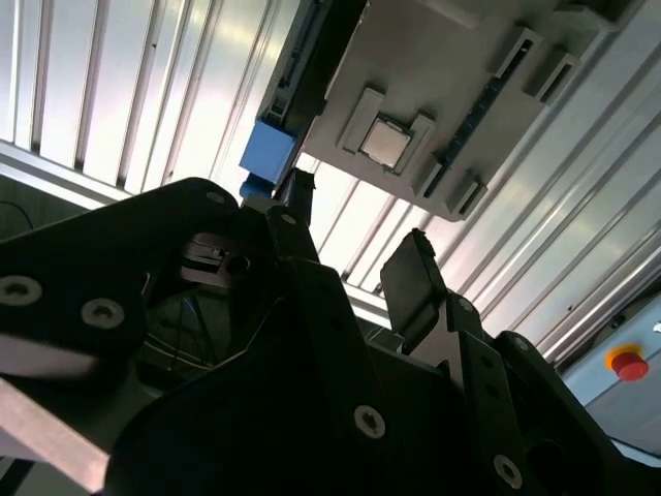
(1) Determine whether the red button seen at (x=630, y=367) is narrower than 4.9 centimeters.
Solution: Yes.
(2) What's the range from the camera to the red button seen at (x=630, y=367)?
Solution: 40.2 centimeters.
